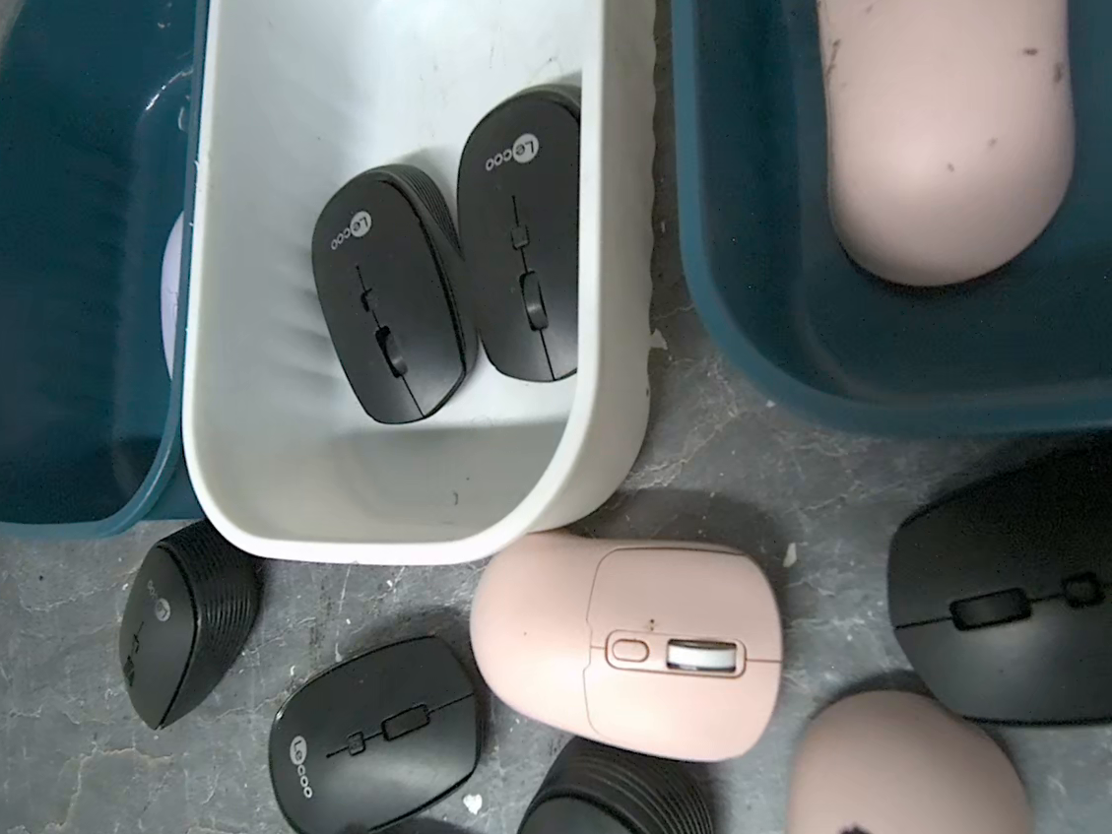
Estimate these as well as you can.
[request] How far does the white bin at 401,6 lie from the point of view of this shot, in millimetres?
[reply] About 280 millimetres.
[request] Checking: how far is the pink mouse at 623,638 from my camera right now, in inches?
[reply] Roughly 7 inches.
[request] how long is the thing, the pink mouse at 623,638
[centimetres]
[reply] Around 10 centimetres, longest side.
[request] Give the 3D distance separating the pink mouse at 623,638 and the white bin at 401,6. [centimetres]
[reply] I'd say 26 centimetres.
